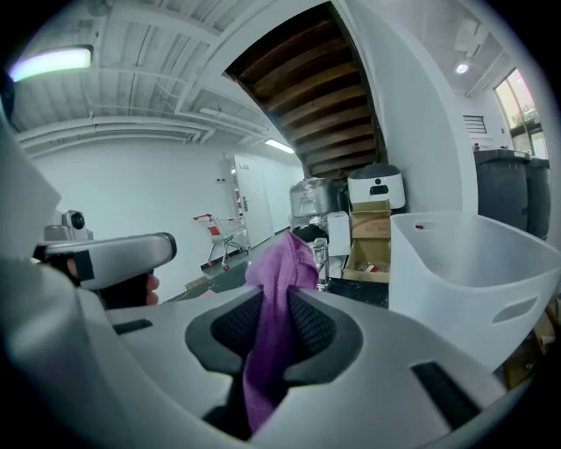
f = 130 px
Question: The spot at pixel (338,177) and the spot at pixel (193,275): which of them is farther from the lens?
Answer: the spot at pixel (338,177)

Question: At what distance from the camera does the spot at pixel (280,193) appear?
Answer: 13 feet

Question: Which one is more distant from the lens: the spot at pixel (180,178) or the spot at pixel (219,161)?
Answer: the spot at pixel (219,161)

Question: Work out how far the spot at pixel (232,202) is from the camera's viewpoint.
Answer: 8 feet

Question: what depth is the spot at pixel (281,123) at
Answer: 5 feet

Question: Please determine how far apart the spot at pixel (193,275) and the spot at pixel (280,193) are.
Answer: 10 feet

